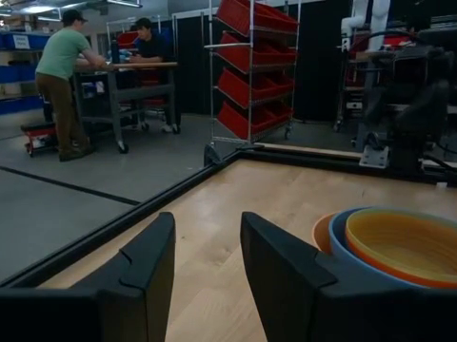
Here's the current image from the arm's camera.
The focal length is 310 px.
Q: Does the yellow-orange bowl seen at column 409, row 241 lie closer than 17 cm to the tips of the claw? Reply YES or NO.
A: NO
